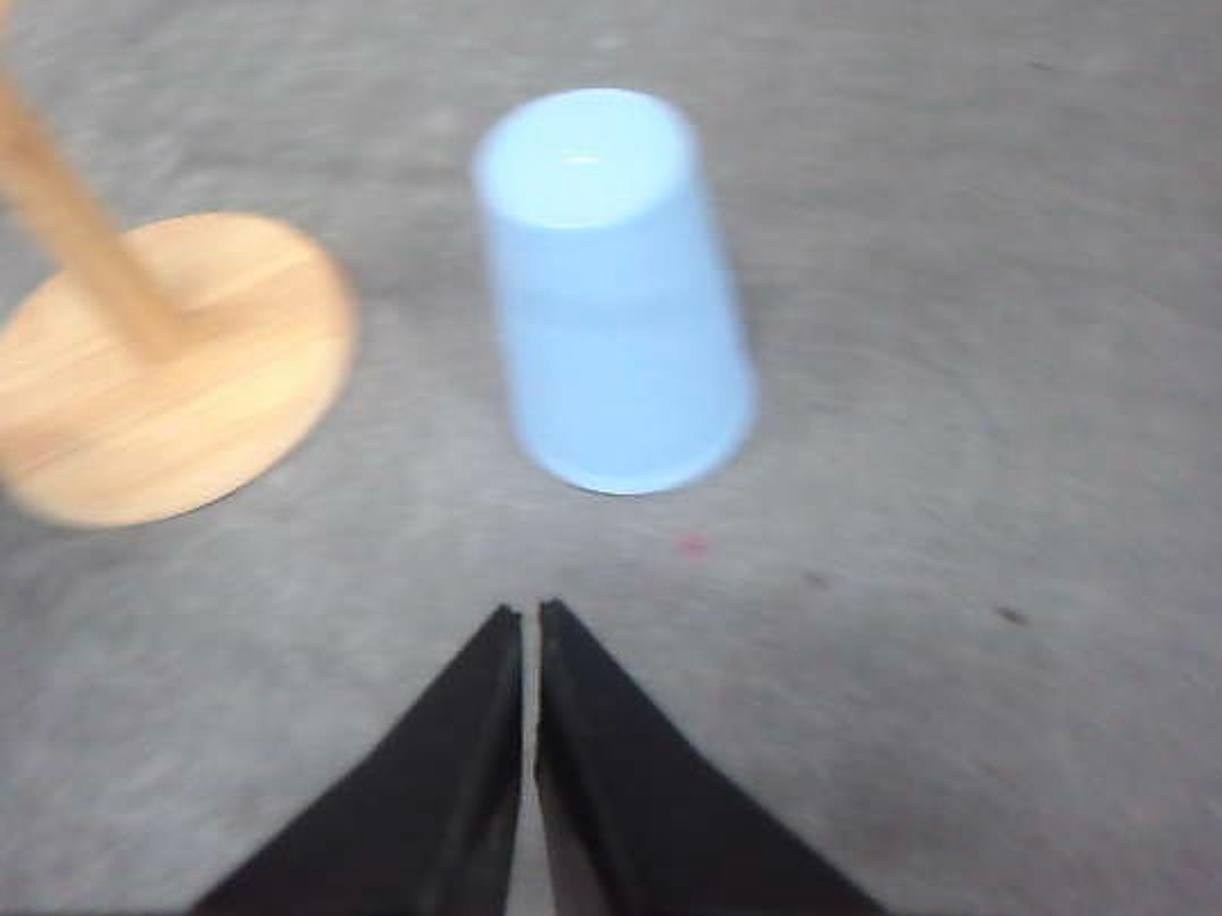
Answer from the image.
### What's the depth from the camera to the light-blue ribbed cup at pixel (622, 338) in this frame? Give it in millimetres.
286 mm

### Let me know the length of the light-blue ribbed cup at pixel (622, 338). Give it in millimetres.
126 mm

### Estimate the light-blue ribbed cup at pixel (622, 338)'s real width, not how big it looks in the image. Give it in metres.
0.070 m

